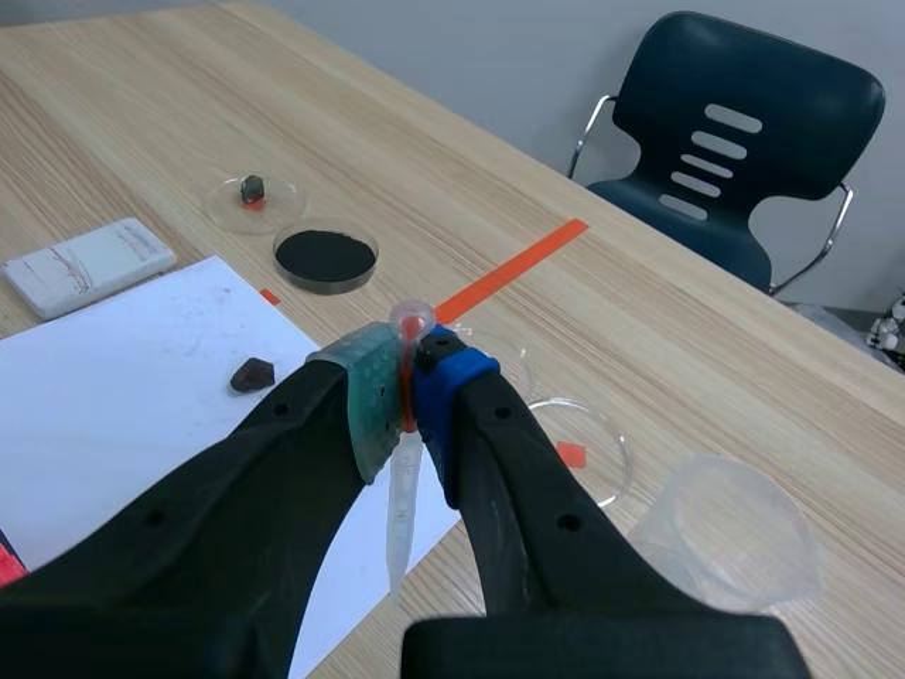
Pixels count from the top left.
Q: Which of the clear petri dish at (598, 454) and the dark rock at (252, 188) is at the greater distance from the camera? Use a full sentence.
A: Of the pair the clear petri dish at (598, 454) and the dark rock at (252, 188), the one farther out is the dark rock.
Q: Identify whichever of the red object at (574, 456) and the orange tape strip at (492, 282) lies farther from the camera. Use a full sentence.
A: Of the red object at (574, 456) and the orange tape strip at (492, 282), the camera is farther from the orange tape strip.
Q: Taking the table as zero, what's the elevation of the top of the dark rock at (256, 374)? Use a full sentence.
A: Measured up from the table, the highest point of the dark rock at (256, 374) is at 1.5 cm.
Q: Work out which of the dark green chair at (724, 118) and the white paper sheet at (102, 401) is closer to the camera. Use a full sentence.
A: Weighing the dark green chair at (724, 118) against the white paper sheet at (102, 401) for camera distance, the nearer is the white paper sheet.
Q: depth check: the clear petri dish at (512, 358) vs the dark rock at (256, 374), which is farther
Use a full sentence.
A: Measured from the camera, the farther of the clear petri dish at (512, 358) and the dark rock at (256, 374) is the clear petri dish.
